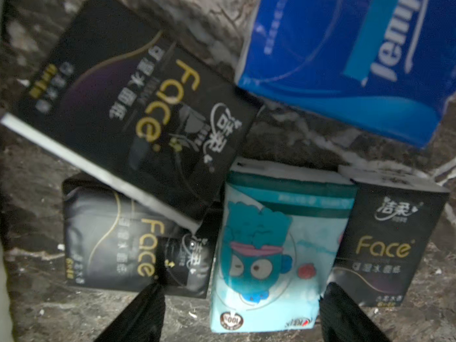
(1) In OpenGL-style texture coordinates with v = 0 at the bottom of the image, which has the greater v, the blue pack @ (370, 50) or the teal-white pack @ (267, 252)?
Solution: the blue pack
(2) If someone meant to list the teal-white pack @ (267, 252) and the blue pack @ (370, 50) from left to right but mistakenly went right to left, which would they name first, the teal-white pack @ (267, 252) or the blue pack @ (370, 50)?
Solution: the blue pack
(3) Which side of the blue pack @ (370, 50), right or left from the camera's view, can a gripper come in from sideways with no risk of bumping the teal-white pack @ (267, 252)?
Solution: right
